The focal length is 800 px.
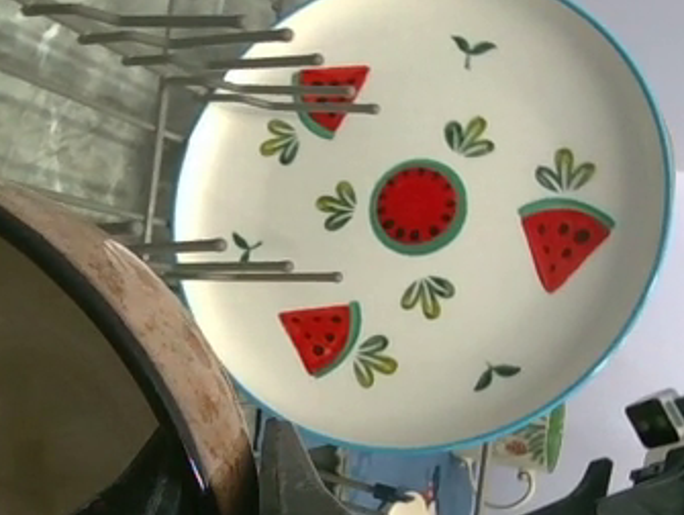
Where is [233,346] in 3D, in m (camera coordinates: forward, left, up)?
(0.347, 0.048, -0.039)

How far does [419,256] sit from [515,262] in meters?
0.04

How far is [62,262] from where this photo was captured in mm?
113

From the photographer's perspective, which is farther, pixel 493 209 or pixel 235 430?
pixel 493 209

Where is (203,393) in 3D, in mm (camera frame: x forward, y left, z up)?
(123, 22, -21)

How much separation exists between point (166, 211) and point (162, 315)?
0.28 metres

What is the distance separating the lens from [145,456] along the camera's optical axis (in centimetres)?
11.4

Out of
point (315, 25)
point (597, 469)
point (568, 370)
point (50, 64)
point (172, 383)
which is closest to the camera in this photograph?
point (172, 383)

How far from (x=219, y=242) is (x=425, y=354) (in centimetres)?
10.5

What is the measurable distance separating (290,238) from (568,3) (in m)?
0.15

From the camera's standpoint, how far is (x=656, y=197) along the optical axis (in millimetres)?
314

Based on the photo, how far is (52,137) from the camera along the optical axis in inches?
13.47

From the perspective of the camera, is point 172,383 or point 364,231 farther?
point 364,231

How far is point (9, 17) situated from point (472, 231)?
207 millimetres

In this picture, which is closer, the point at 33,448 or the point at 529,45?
the point at 33,448

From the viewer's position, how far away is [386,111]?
0.36 m

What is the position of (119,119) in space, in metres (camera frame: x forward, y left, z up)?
(0.372, 0.104, 0.064)

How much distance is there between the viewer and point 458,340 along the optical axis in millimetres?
333

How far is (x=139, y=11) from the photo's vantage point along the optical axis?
392 mm

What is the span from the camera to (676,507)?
56.6 cm

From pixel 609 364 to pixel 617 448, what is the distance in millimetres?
103

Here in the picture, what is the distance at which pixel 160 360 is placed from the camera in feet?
0.38

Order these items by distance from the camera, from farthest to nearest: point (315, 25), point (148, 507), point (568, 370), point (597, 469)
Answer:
point (597, 469), point (315, 25), point (568, 370), point (148, 507)
